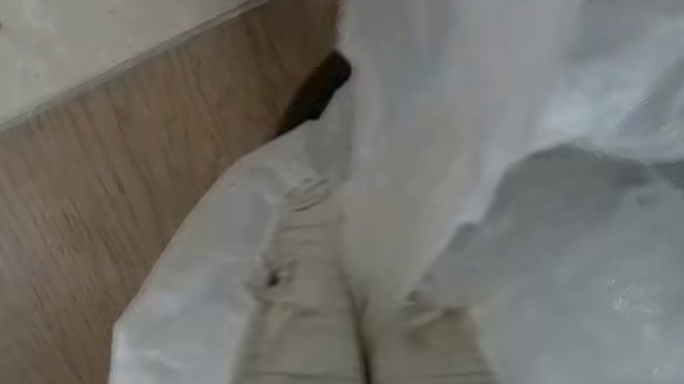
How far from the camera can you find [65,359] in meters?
0.490

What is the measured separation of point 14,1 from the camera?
43.4cm

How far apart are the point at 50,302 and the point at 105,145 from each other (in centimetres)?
13.4

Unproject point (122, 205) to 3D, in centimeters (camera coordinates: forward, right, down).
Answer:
(46.5, -16.2, 1.0)

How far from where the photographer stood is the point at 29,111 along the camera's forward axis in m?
0.449

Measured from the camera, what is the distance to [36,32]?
43.8 cm

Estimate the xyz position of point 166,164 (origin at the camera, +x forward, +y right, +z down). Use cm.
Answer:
(45.9, -12.7, -2.0)

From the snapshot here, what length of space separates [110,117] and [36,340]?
0.623ft

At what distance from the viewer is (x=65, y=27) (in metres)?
0.438

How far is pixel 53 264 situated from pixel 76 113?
118 millimetres

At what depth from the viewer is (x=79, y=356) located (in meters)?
0.490

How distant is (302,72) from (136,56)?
0.376ft

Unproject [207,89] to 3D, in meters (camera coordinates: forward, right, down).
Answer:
(0.449, -0.094, -0.071)

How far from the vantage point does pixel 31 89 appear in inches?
17.54

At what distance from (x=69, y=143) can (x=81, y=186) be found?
32mm

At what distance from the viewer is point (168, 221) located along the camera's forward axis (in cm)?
46.7

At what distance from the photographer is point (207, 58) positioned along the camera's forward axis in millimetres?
445

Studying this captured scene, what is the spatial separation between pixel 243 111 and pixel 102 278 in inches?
6.60
